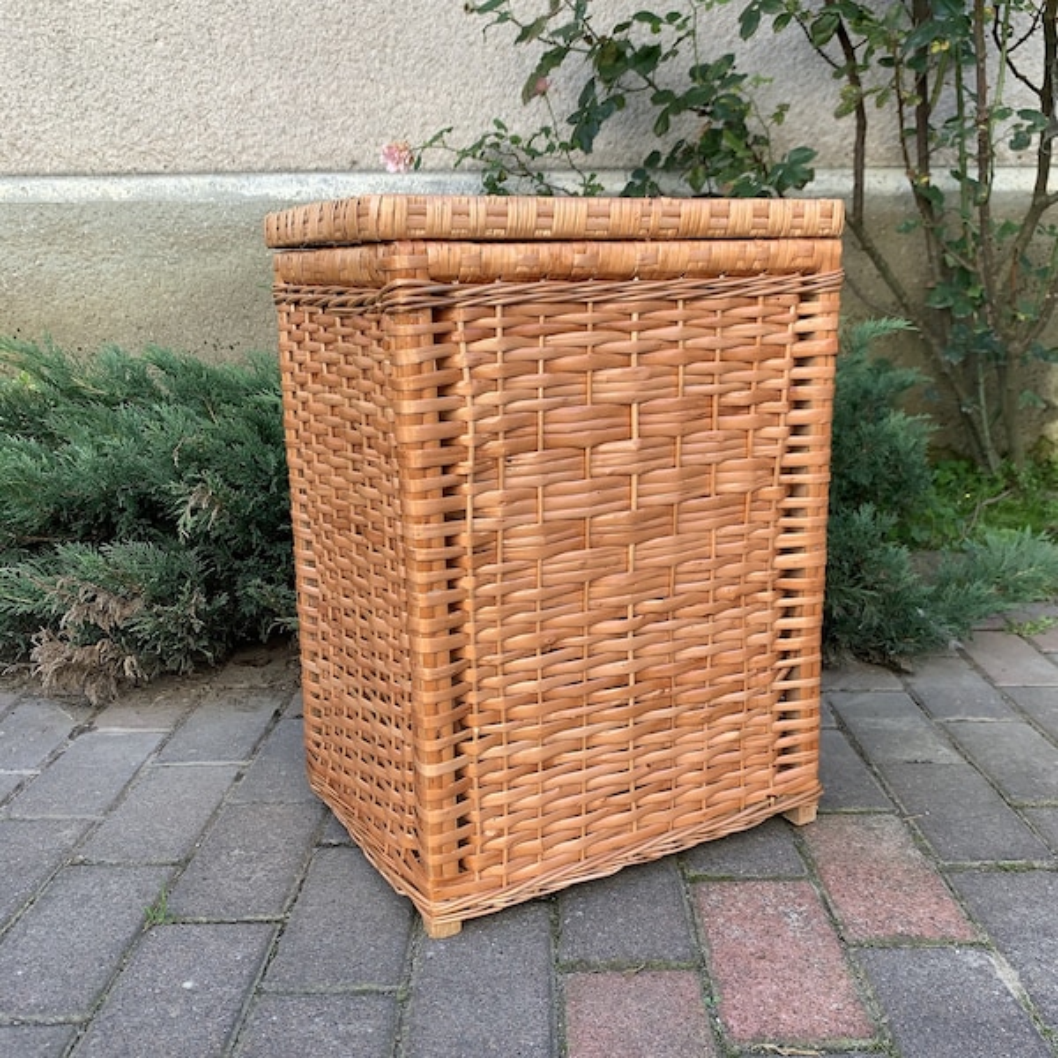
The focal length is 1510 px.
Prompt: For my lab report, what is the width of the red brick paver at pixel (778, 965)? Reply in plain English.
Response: Maybe 9.8 cm.

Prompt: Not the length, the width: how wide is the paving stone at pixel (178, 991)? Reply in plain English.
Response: Looks like 9.7 cm.

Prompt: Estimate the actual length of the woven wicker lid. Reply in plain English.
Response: close to 39.6 cm

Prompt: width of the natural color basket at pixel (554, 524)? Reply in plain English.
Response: That'd be about 38.8 cm.

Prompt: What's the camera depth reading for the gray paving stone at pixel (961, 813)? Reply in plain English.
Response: Roughly 127.1 cm.

